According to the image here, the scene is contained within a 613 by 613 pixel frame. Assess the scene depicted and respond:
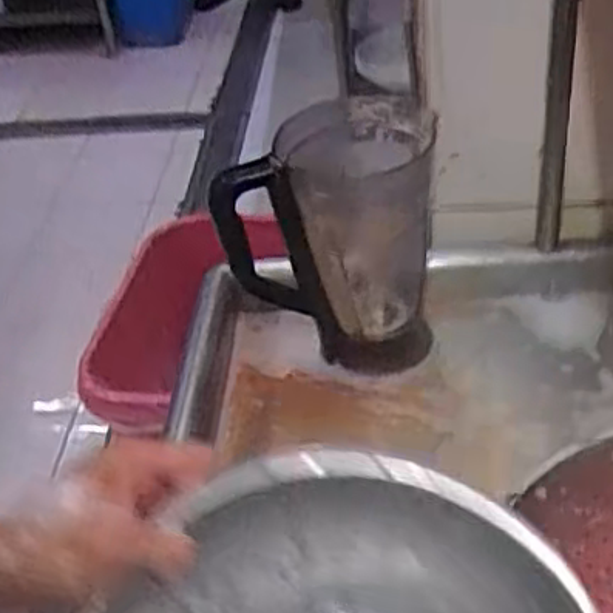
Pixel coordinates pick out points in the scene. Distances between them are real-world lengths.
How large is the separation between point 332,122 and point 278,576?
552 millimetres

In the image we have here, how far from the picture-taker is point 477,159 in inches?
41.03

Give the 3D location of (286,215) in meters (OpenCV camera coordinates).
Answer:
(-0.018, -0.086, 0.903)

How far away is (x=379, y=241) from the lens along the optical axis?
2.999ft

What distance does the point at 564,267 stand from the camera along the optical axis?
3.281 ft

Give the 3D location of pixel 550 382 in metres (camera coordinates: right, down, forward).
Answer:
(0.245, 0.076, 0.936)

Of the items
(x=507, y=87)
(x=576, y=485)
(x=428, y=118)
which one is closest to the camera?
(x=576, y=485)

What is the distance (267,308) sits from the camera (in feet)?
3.314

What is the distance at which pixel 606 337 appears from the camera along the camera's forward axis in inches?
40.59

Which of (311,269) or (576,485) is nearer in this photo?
(576,485)

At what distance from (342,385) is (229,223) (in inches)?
8.44

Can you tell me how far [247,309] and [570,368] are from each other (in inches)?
13.52

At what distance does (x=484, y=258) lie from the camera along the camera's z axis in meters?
1.022

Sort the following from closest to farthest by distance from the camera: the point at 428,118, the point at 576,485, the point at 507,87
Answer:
the point at 576,485 < the point at 428,118 < the point at 507,87

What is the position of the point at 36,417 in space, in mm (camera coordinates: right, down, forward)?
(-687, 285, 2471)

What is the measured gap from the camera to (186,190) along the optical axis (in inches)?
112.27

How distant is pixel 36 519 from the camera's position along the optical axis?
0.427 meters

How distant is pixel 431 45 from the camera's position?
995 millimetres

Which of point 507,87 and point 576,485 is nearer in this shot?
point 576,485

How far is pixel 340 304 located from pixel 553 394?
0.758ft

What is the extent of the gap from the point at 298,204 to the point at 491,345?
0.276 m

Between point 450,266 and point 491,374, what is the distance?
139mm
